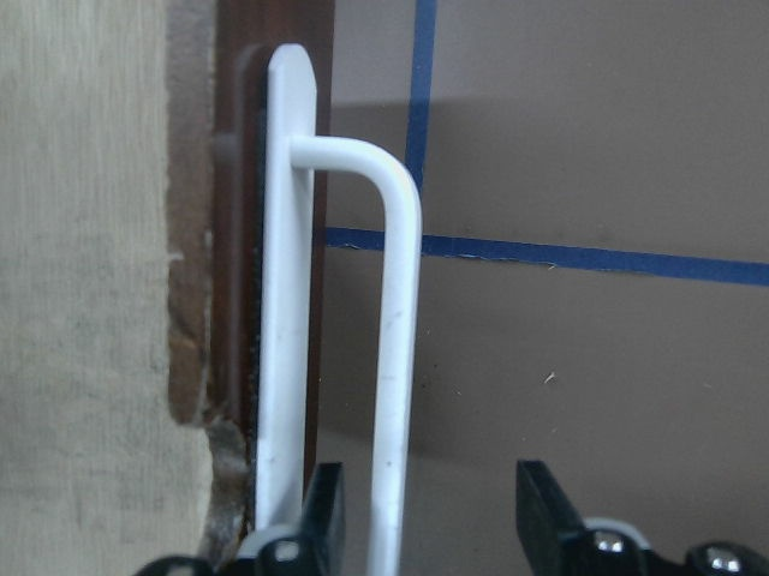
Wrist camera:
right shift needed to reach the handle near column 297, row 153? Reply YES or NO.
NO

